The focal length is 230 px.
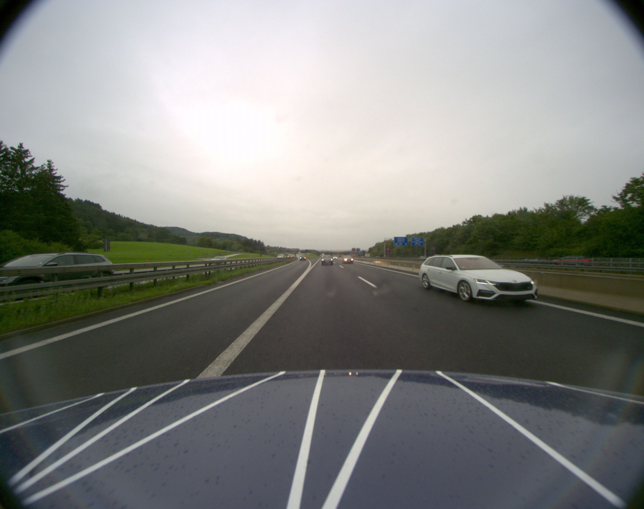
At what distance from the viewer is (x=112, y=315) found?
6948 millimetres

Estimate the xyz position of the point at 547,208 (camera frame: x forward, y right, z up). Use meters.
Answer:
(48.01, 47.56, 10.24)

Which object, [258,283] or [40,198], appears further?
[40,198]

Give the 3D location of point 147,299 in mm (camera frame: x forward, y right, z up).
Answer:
(8530, -6612, -1613)

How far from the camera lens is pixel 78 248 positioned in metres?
42.0

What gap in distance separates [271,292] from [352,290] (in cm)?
375

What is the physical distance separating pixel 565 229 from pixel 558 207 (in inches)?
286

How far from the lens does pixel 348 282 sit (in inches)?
534

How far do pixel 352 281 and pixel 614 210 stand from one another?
5496cm

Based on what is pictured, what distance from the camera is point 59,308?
5876 millimetres

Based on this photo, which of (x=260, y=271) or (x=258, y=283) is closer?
(x=258, y=283)

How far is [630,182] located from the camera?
118 ft

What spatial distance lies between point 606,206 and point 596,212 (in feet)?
8.27

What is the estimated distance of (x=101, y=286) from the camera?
299 inches

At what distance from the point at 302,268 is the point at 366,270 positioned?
8.41 meters

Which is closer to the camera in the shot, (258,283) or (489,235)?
(258,283)

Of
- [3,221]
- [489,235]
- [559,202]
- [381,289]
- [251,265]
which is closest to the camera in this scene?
[381,289]

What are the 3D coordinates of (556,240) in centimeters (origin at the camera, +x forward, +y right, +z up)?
(4500, 4633, 328)

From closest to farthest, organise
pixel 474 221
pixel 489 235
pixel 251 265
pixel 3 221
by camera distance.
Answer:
pixel 251 265
pixel 3 221
pixel 489 235
pixel 474 221

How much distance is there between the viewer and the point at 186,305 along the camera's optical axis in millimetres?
7946

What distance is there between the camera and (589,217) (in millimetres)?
42200

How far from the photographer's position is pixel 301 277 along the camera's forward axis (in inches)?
656

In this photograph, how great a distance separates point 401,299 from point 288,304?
404cm
